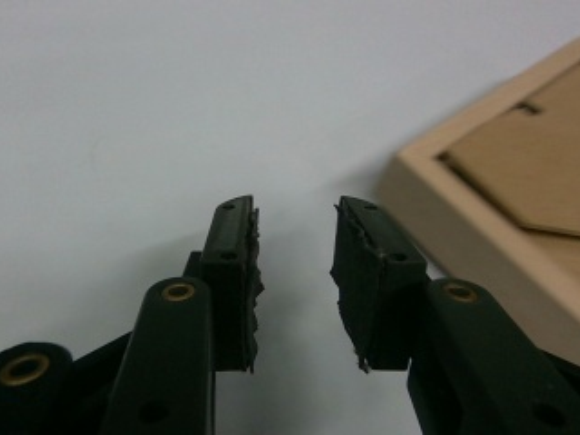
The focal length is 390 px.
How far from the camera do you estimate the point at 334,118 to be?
0.178 m

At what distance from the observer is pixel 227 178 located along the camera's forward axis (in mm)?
153

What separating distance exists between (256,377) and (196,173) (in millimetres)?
79

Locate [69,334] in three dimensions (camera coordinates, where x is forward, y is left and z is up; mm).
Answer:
(115, 67, -36)

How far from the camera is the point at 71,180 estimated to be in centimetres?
14.2

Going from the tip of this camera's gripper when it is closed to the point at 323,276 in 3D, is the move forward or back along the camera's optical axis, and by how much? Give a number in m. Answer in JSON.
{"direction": "forward", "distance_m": 0.024}

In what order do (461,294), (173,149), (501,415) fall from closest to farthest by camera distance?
(501,415)
(461,294)
(173,149)

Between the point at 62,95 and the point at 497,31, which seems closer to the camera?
the point at 62,95

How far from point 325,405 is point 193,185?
89 mm

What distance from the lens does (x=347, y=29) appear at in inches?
8.42

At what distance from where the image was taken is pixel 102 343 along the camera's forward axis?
0.115m

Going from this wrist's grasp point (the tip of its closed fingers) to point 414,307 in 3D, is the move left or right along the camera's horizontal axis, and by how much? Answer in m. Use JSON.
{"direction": "right", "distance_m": 0.023}

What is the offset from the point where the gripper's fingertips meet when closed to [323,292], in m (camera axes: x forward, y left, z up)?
(0.021, -0.011, -0.018)

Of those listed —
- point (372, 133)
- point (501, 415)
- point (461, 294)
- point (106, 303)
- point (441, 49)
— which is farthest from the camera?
point (441, 49)

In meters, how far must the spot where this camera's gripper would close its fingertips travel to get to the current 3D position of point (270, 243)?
0.028

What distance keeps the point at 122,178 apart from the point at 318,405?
0.105m

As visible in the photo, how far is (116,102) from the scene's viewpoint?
165 mm

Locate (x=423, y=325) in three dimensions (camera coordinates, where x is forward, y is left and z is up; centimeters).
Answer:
(7.3, -2.4, -2.0)

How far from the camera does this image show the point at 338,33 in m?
0.211

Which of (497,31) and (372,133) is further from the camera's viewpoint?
(497,31)

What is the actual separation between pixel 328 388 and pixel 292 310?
0.026m

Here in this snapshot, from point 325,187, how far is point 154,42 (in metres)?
0.113

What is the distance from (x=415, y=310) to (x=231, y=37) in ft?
0.564

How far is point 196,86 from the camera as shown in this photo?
17.6 cm

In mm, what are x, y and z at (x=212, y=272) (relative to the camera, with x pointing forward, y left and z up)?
(76, 15, -11)

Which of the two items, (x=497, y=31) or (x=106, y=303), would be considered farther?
(x=497, y=31)

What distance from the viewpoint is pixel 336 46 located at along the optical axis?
0.673ft
